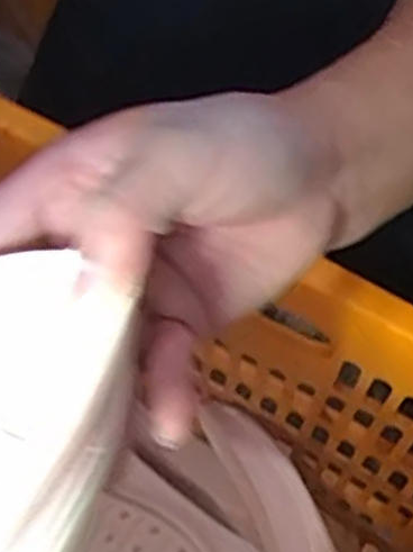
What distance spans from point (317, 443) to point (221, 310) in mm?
351

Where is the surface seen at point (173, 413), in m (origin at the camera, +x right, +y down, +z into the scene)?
(-0.009, 0.038, 0.248)

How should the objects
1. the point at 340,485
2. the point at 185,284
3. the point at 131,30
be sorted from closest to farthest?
the point at 185,284 → the point at 340,485 → the point at 131,30

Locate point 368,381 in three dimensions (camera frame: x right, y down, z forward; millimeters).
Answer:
(93, 60, 491)

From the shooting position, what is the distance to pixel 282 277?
29.9 centimetres

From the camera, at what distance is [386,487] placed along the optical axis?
610mm

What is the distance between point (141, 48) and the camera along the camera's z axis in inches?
43.57

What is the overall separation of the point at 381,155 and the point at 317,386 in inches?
9.99

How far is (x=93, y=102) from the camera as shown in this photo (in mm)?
1091

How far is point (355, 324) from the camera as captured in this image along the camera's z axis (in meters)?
0.449

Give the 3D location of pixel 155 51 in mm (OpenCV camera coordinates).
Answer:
(-69, -302, 1131)

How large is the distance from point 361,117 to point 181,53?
2.987 feet

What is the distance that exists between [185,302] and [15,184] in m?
0.068

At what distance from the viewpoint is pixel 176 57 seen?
1.166 metres

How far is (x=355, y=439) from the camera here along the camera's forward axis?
1.883 ft

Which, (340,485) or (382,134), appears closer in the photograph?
(382,134)

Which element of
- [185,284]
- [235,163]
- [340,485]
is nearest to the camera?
[235,163]

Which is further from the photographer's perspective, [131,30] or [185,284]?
[131,30]

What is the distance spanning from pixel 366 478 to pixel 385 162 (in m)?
0.364

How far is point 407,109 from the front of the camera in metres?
0.310

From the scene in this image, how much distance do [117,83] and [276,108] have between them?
862mm

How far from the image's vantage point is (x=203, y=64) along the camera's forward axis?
120.6 centimetres
